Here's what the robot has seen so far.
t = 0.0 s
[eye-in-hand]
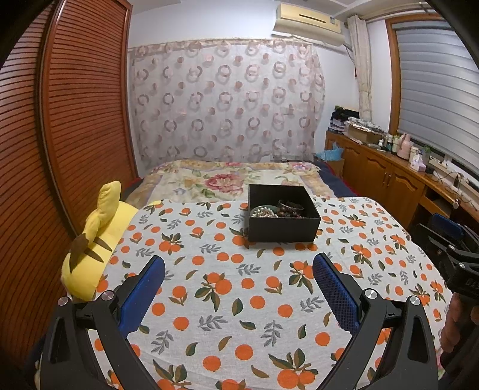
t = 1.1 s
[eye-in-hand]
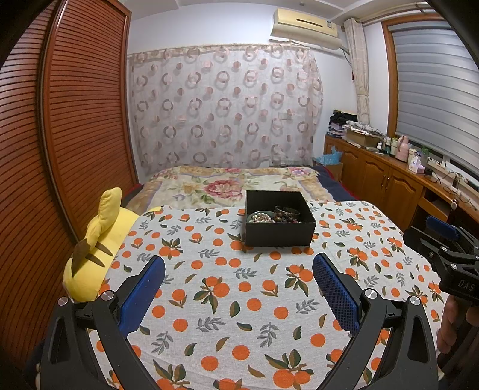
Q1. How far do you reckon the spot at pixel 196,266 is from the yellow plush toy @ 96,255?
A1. 363 mm

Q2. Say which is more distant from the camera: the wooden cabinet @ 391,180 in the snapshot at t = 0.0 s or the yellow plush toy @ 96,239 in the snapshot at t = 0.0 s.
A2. The wooden cabinet

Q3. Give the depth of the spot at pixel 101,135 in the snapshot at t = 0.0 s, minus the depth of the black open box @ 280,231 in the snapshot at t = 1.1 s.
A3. 429 mm

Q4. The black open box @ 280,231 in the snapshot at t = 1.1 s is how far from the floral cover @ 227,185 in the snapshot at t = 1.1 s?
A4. 978 mm

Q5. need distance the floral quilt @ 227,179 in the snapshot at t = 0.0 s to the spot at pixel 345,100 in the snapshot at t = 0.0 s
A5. 2005 mm

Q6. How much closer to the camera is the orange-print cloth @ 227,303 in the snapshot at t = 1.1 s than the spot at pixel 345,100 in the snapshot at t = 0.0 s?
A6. 1619 mm

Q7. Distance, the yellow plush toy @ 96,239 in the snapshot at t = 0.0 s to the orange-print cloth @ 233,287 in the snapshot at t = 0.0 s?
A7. 456 mm

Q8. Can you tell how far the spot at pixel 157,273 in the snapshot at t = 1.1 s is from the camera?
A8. 100 mm

